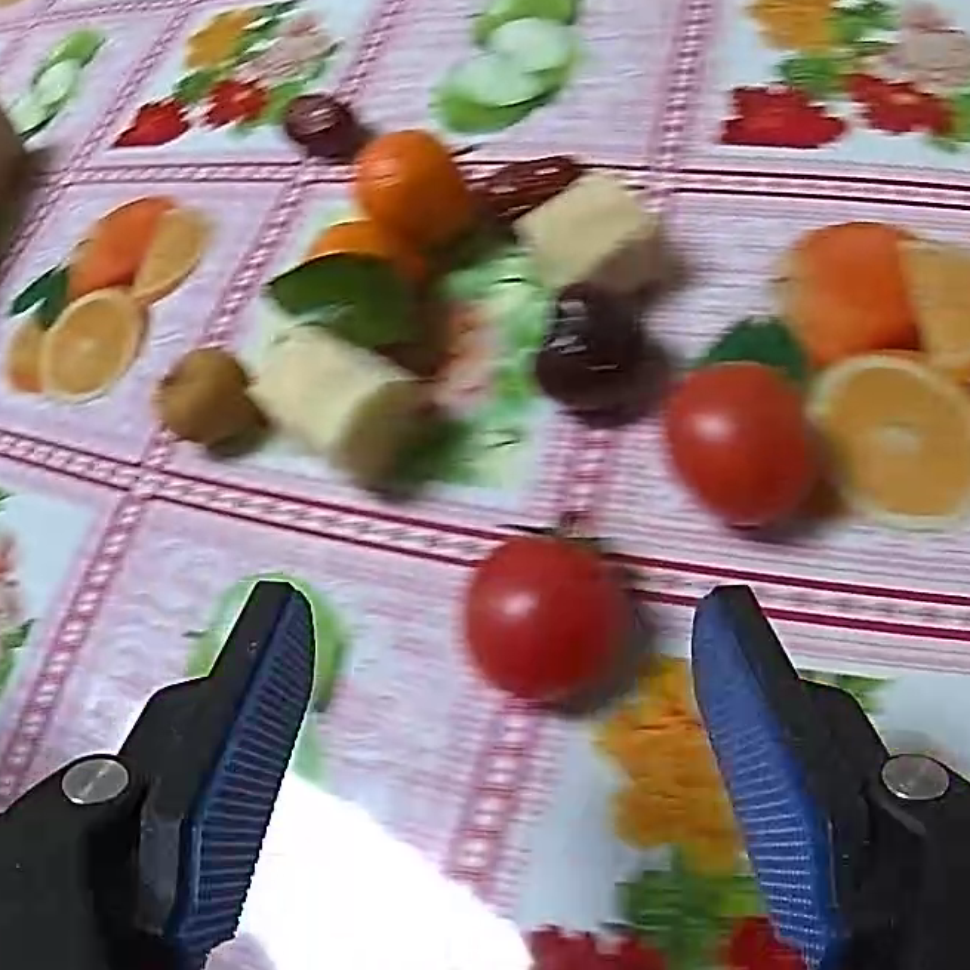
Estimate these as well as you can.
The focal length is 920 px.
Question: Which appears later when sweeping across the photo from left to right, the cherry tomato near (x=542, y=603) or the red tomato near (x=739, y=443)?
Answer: the red tomato

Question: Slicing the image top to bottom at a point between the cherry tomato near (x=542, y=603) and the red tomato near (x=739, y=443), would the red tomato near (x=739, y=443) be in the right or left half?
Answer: right

